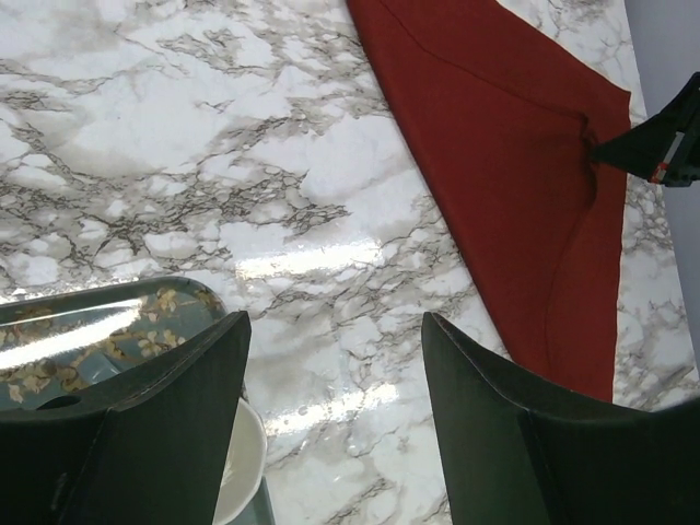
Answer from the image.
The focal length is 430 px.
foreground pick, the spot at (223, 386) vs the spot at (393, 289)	the spot at (223, 386)
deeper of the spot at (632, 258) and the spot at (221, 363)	the spot at (632, 258)
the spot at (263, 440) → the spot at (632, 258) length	59.9 cm
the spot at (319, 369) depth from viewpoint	39.3 cm
